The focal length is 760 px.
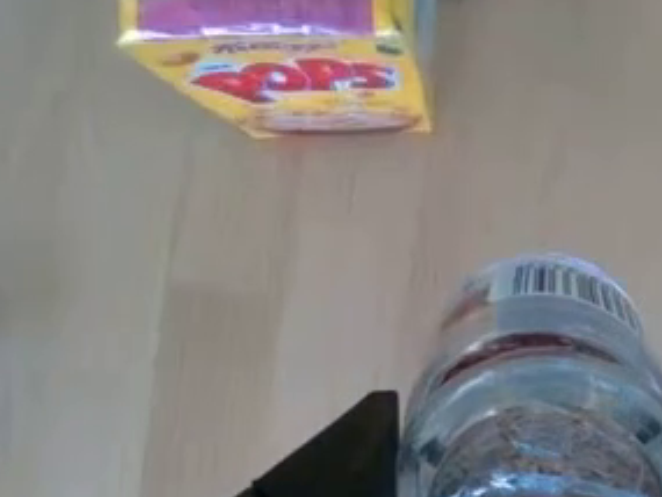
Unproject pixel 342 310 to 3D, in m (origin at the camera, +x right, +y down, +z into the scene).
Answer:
(0.006, 0.025, 0.304)

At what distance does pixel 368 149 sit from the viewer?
0.995 ft

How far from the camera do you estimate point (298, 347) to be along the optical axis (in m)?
0.306

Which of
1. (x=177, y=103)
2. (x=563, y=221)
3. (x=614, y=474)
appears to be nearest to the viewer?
(x=614, y=474)

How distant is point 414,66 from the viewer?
20.3cm

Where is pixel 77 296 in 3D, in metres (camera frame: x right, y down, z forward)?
(-0.097, 0.019, 0.319)

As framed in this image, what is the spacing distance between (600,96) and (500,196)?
0.185 feet

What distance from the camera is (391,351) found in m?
0.301

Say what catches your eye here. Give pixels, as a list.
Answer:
- small glass jar [542,486]

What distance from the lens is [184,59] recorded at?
203 mm

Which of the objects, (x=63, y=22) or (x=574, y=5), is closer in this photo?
(x=574, y=5)

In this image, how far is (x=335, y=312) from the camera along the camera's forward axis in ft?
0.998

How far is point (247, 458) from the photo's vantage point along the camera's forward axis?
30.9cm

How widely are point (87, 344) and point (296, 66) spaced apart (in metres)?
0.165

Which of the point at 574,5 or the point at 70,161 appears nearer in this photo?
the point at 574,5

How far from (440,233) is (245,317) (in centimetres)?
8.4

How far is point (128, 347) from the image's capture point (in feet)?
1.037

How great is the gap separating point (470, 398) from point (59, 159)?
0.867ft
